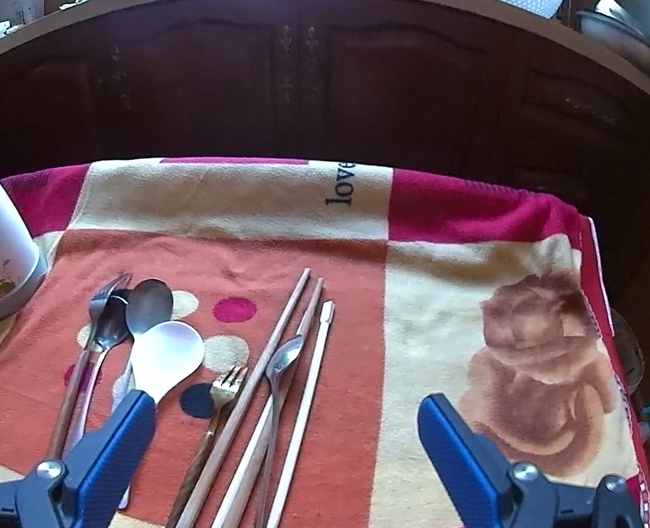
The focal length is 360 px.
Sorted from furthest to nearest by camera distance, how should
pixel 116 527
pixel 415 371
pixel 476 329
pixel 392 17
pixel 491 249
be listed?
pixel 392 17, pixel 491 249, pixel 476 329, pixel 415 371, pixel 116 527

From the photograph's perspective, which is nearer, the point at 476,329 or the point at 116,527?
the point at 116,527

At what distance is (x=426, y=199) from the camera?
0.35 metres

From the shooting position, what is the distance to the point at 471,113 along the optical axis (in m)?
0.65

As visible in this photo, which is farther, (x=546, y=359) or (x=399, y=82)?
(x=399, y=82)

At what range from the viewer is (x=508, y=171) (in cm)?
72.2

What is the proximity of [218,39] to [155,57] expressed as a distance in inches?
5.58

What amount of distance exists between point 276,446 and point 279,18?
0.67 metres

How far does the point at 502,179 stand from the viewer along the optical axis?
739mm

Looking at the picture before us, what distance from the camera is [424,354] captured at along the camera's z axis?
0.26 meters

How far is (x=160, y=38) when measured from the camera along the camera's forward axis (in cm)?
56.7

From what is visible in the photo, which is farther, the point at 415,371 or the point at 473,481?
the point at 415,371

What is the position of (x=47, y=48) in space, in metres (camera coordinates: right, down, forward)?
(-0.610, -0.528, 0.533)

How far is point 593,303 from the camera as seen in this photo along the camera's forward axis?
1.063 ft

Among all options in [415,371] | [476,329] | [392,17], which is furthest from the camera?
[392,17]

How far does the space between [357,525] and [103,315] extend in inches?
9.73

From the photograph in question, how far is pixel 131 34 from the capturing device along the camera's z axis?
55.3 cm

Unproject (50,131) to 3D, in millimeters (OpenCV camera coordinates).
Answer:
(-675, -360, 671)

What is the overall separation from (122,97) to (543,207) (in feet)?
2.63

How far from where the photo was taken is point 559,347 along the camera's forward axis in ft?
0.89

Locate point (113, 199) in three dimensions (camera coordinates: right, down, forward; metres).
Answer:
(-0.229, -0.076, 0.343)

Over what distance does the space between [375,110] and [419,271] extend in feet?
1.52

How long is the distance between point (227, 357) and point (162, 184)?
209 millimetres
